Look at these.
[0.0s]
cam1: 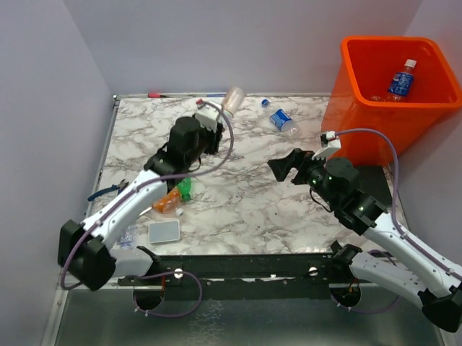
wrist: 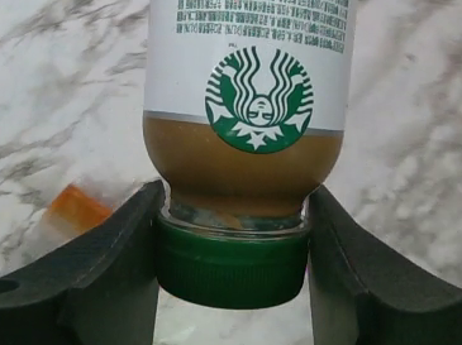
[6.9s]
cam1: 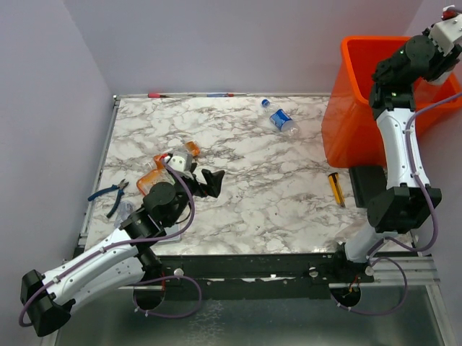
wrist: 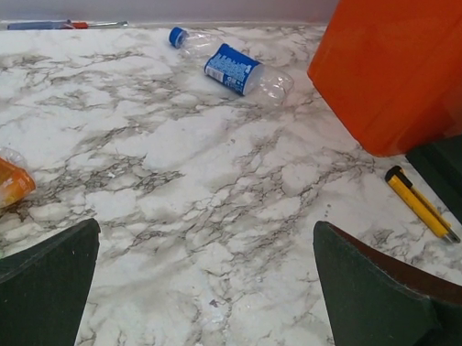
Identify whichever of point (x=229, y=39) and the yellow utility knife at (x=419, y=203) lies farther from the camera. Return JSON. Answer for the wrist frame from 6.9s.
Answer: {"answer": "point (x=229, y=39)"}
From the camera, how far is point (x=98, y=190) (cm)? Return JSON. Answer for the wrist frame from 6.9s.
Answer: {"answer_cm": 42.0}
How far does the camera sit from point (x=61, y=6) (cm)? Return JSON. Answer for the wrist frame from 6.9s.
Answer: {"answer_cm": 58.7}
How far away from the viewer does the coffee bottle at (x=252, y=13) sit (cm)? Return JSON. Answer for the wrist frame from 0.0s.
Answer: {"answer_cm": 10.4}
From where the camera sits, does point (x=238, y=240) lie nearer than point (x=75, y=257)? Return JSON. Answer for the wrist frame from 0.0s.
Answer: {"answer": false}
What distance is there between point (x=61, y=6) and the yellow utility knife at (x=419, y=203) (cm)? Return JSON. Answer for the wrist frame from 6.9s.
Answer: {"answer_cm": 65.0}
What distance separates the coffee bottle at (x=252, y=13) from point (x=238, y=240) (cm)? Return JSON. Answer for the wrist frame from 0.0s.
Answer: {"answer_cm": 5.1}
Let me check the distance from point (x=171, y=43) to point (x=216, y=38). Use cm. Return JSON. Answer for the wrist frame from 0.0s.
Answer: {"answer_cm": 1.2}
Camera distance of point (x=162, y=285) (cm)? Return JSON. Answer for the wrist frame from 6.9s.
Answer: {"answer_cm": 37.3}
